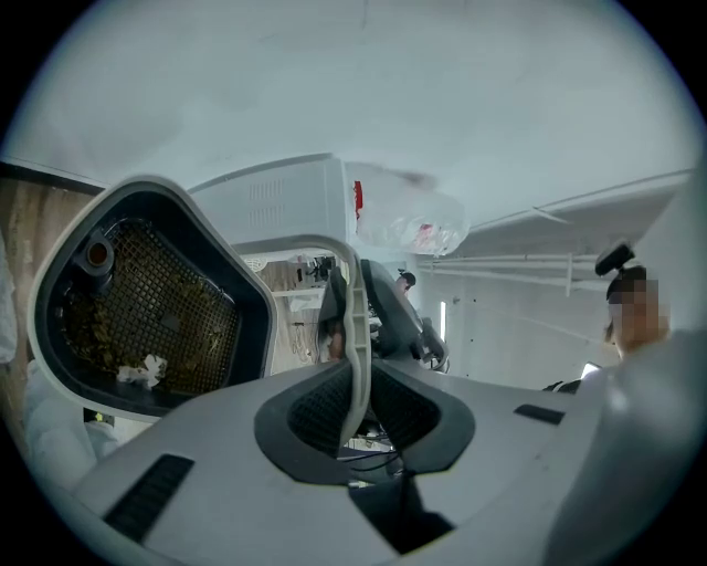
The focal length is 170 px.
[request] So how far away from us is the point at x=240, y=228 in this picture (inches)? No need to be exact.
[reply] Around 17 inches.
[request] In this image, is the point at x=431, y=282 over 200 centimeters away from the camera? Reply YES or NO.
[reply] YES
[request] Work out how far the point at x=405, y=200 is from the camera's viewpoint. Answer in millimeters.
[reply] Estimated at 527 millimeters.
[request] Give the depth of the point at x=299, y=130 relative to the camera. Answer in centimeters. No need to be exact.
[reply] Looks like 31 centimeters.
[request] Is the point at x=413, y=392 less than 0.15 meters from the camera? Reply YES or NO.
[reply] YES
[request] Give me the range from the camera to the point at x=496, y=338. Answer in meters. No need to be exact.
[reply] It's about 2.29 meters away.
